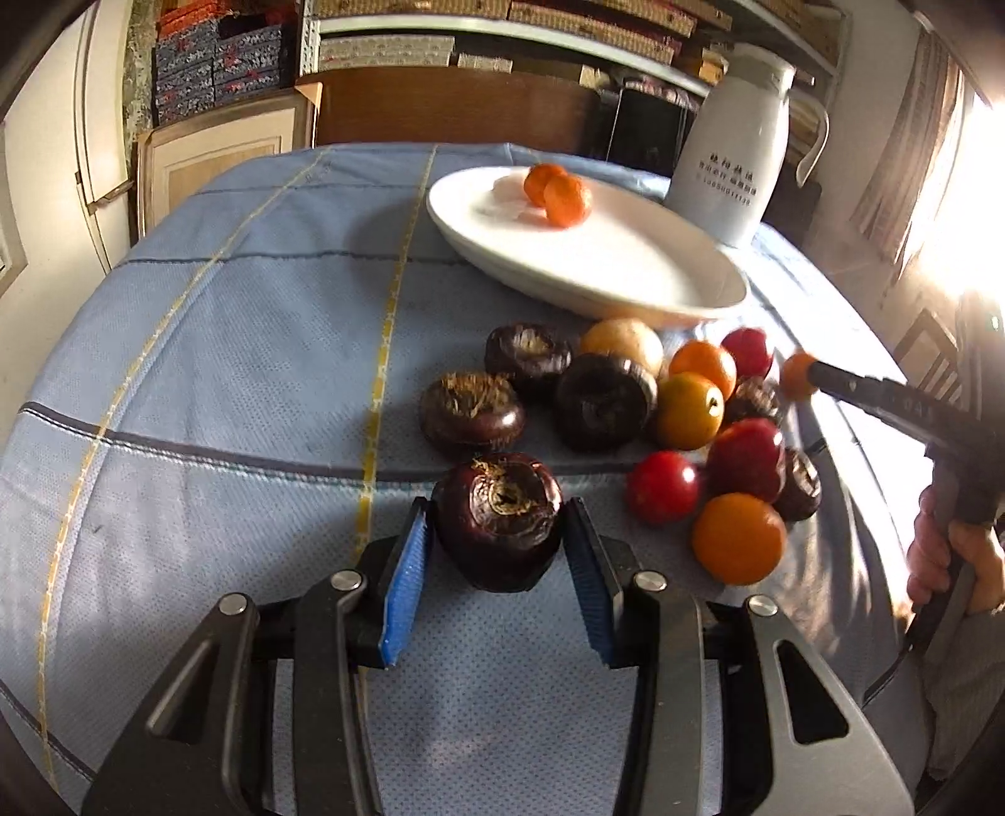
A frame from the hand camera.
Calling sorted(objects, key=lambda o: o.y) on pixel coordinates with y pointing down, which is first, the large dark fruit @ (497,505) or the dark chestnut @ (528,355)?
the dark chestnut

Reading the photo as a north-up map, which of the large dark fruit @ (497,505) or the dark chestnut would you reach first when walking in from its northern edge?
the dark chestnut

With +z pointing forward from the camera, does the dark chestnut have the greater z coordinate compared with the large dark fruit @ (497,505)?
yes

